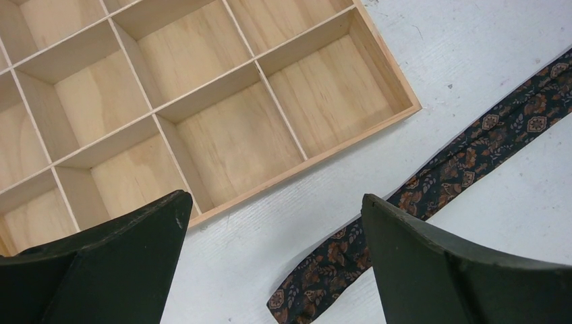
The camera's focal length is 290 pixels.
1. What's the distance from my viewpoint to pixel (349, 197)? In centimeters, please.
30 cm.
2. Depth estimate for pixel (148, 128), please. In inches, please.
12 in.
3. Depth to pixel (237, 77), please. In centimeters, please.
29 cm.
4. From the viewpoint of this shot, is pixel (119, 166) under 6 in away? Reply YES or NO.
NO.
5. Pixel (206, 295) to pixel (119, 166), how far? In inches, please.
7 in.
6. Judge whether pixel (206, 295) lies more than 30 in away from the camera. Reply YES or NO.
NO.
